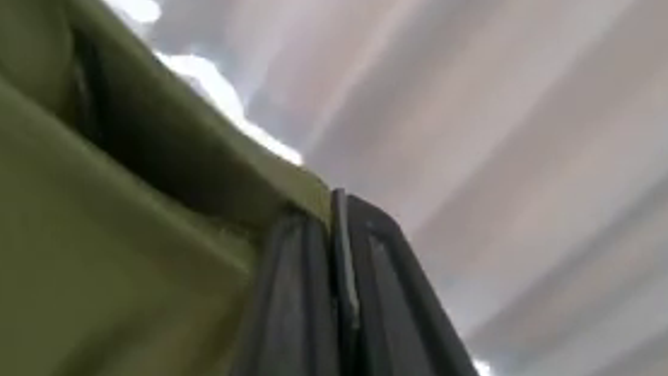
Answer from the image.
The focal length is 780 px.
1. Which one's nearer, pixel x=384, y=20 or pixel x=208, y=54?
Pixel x=384, y=20
2. what depth is pixel x=413, y=18 at
4.2 feet
3. Quick one: pixel x=611, y=39 or pixel x=469, y=181, which is farther out from the camera?
Pixel x=469, y=181
4. Measure pixel x=413, y=18 to pixel x=384, y=20, straight line.
0.2 feet
5. What's the camera depth reading for pixel x=666, y=350?
4.0 feet
6. What's the distance to pixel x=493, y=244 from the camera position?
4.5 feet
7. Roughly how far is pixel x=611, y=39 from pixel x=208, y=54 in the actual scene?
2.5 feet
